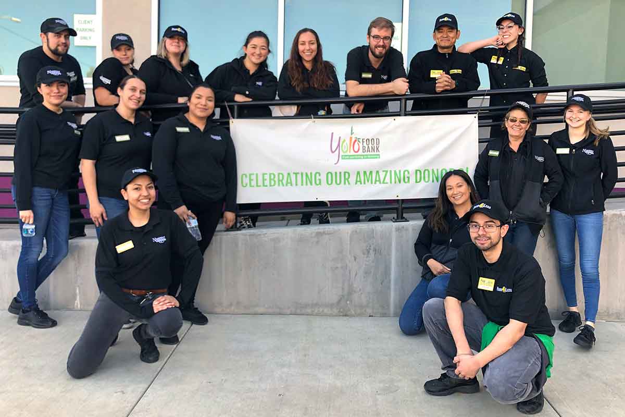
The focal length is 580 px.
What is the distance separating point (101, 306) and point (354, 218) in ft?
8.23

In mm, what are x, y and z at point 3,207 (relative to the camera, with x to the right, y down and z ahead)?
(-2869, -7, 5395)

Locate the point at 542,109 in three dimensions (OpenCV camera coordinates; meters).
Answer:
(2.15, -0.93, 5.43)

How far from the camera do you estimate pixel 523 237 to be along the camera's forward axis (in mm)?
4691

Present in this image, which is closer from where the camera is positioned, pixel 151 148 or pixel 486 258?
pixel 486 258

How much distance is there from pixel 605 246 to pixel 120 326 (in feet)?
13.3

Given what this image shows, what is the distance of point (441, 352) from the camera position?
3641mm

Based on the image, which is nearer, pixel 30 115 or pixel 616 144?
pixel 30 115

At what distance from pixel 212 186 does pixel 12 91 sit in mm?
4057

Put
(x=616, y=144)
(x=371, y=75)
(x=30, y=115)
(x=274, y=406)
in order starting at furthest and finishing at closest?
(x=616, y=144), (x=371, y=75), (x=30, y=115), (x=274, y=406)

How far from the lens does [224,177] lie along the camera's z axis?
493 cm

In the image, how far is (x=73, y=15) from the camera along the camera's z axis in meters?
7.32

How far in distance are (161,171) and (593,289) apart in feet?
11.7

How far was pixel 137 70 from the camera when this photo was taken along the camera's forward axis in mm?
5461

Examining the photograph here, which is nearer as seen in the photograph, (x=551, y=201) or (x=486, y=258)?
(x=486, y=258)

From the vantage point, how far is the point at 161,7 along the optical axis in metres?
7.34

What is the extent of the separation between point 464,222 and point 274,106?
2076 millimetres

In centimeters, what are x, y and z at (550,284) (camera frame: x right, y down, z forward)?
(209, 67, 511)

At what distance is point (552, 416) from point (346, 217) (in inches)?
119

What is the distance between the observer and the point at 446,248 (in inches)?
182

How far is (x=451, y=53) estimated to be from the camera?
5363mm

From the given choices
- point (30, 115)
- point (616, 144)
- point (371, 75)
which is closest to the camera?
point (30, 115)

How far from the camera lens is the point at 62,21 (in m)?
4.92
